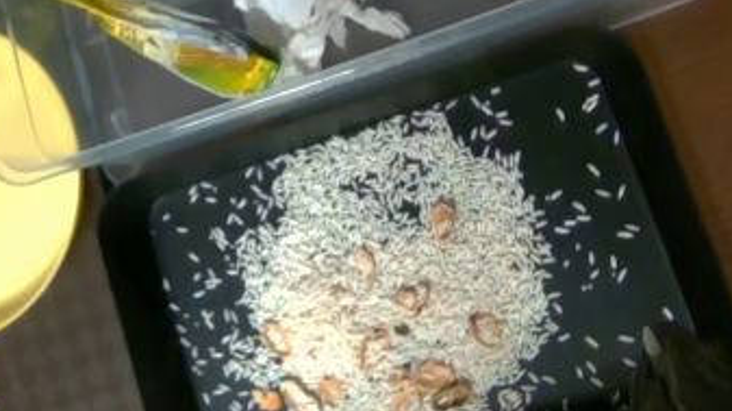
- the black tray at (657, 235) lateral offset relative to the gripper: Right: 18 cm.
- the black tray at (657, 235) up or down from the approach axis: Down.
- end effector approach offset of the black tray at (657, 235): 21 cm.
